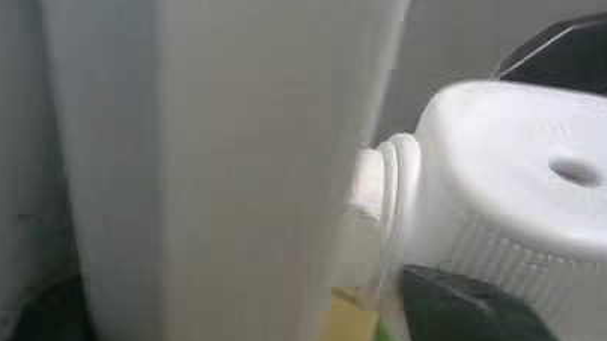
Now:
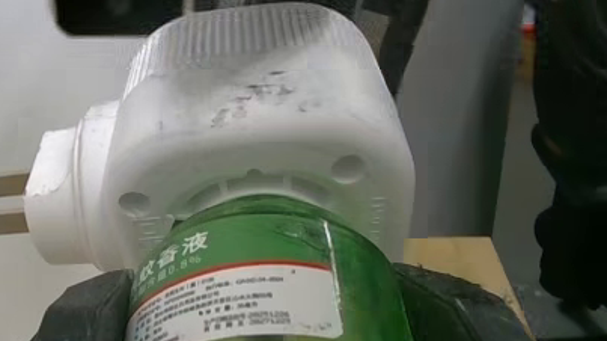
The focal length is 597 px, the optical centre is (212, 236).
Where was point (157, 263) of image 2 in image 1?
moved
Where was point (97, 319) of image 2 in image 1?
on the gripper
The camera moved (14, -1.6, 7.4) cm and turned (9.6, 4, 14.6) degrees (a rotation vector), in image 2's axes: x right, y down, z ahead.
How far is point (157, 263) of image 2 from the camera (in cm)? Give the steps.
Same point in image 1: it moved, so can't triangulate
Estimated depth ~ 8.2 cm
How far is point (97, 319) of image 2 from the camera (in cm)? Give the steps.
Same point in image 1: it moves with the camera, so can't triangulate
Estimated depth ~ 7.3 cm
